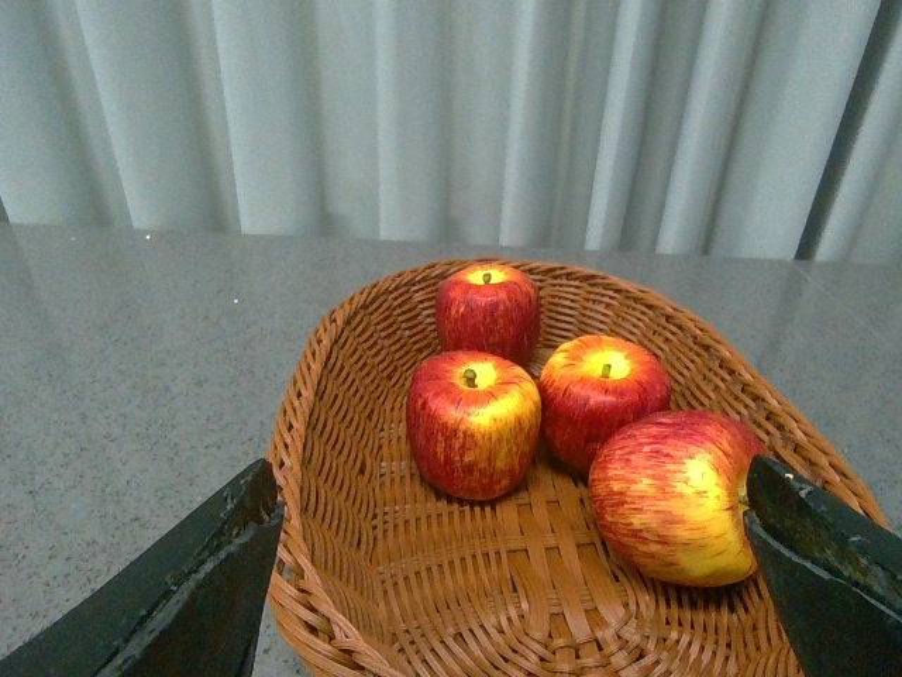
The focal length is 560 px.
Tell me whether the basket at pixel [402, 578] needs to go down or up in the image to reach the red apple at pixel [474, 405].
up
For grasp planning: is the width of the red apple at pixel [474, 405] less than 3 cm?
no
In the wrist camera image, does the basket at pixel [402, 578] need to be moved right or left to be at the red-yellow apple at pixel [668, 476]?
right
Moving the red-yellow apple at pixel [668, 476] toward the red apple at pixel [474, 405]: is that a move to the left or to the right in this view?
left
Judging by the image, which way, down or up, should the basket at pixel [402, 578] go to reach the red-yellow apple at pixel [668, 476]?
up
